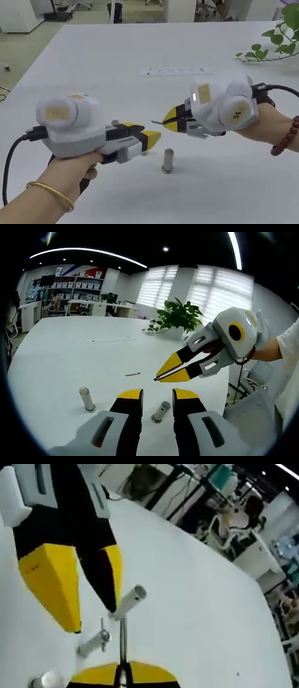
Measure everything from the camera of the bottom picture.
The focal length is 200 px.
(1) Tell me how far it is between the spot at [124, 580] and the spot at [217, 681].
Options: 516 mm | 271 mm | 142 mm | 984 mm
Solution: 271 mm
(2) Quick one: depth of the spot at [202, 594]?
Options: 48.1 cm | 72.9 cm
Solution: 48.1 cm
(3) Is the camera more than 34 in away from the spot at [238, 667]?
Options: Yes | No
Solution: No
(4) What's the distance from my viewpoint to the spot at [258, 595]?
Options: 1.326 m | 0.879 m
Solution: 0.879 m
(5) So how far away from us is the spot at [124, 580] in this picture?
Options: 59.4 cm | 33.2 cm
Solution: 33.2 cm
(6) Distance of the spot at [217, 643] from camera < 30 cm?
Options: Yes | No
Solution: No
